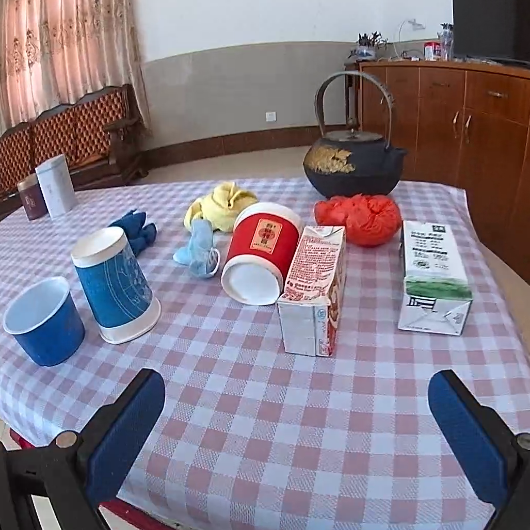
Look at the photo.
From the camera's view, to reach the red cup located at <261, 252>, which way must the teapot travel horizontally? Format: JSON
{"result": "left"}
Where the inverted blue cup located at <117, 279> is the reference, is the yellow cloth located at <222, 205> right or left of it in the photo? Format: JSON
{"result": "right"}
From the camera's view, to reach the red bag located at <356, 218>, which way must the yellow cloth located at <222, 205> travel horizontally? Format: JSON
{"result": "right"}
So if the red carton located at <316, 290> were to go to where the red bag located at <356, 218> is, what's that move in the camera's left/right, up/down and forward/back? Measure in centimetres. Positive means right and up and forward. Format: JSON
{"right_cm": 4.9, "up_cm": 7.0, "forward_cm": 10.9}
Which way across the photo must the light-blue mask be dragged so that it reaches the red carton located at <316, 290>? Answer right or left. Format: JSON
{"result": "right"}
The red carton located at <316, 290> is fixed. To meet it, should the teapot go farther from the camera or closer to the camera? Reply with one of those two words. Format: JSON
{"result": "closer"}
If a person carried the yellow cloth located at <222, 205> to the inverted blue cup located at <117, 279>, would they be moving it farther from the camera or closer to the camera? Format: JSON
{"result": "closer"}
